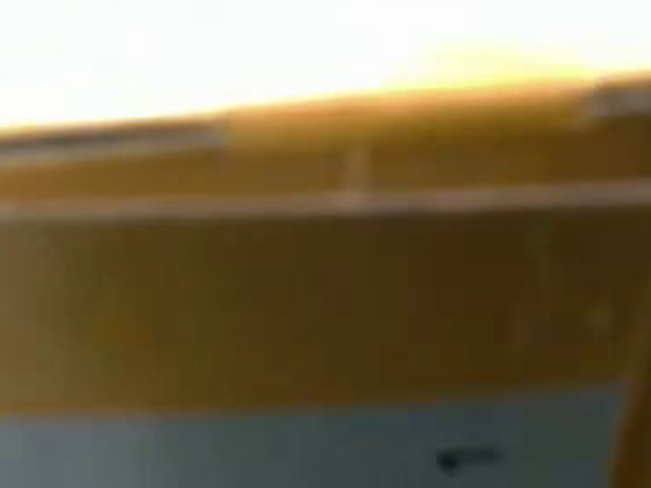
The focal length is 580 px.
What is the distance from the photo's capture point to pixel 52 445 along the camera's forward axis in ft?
0.180

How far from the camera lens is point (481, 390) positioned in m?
0.056

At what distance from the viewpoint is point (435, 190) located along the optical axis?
2.02 inches

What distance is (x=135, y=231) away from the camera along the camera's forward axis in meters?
0.050

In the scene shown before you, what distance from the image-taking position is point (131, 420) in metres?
0.055

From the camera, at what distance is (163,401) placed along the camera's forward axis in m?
0.054

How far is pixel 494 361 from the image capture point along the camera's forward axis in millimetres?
55

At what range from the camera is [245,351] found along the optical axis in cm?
5.4
